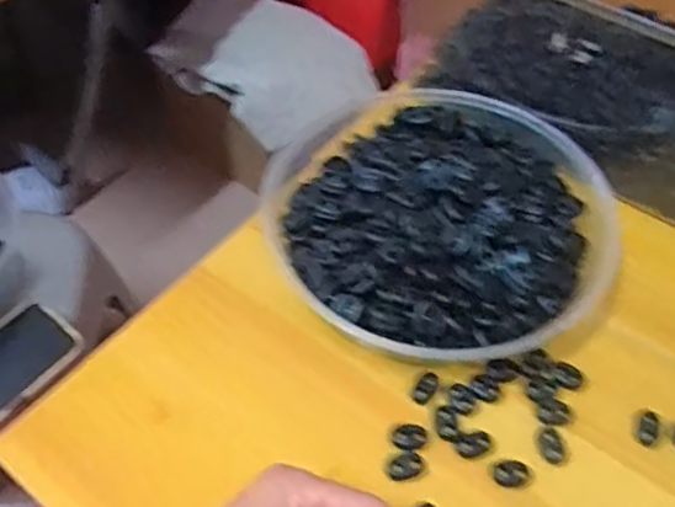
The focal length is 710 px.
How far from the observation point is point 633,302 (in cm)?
46.9

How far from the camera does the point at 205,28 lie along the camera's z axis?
3.777ft

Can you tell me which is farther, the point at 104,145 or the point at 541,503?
the point at 104,145

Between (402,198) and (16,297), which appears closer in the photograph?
(402,198)

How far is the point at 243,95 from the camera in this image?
3.335 ft

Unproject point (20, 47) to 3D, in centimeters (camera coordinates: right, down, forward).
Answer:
(-48.5, -31.5, 108.7)

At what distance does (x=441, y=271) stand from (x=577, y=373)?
0.10 m

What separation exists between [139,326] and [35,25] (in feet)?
2.60

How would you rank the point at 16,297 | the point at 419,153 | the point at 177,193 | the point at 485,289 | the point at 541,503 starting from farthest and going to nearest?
the point at 177,193 → the point at 16,297 → the point at 419,153 → the point at 485,289 → the point at 541,503

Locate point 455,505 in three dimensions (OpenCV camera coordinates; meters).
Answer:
(0.064, 0.137, 0.387)

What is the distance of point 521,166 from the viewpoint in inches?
19.72

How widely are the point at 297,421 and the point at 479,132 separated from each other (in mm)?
257

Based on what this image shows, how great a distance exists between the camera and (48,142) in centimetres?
119.4

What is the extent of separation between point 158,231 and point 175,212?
0.157ft

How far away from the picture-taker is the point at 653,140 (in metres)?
0.50

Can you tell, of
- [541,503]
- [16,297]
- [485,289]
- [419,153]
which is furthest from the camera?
[16,297]

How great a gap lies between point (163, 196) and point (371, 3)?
19.85 inches

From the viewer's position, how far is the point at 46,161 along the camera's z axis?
1.20 m

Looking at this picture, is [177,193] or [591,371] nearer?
[591,371]

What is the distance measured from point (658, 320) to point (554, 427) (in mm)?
111

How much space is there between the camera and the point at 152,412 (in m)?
0.43

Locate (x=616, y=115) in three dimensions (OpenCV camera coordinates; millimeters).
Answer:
(206, -102, 525)

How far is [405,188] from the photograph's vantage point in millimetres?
474
